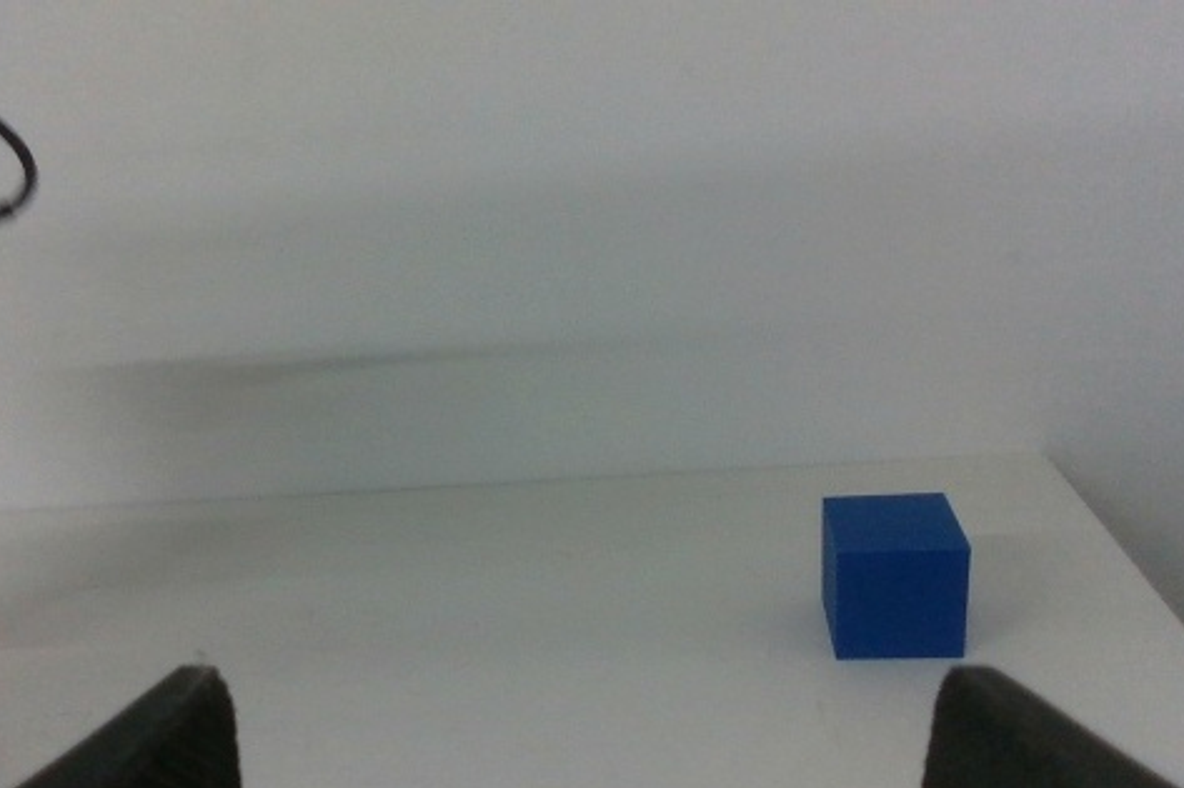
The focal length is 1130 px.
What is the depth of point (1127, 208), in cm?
57.7
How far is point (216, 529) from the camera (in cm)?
64.5
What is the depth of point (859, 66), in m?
0.564
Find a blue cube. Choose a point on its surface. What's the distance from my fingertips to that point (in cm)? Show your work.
Where the fingertips would meet: pixel (584, 749), depth ≈ 11.9 cm
Blue cube: pixel (897, 551), depth ≈ 43.9 cm
Forward = object depth - fingertip depth = 43.9 - 11.9 = 32.0 cm
Right of the fingertips ≈ 13.9 cm
Down from the fingertips ≈ 0.9 cm
Straight-line distance = sqrt(forward^2 + right^2 + down^2) = sqrt(32.0^2 + 13.9^2 + 0.9^2) = 34.9 cm
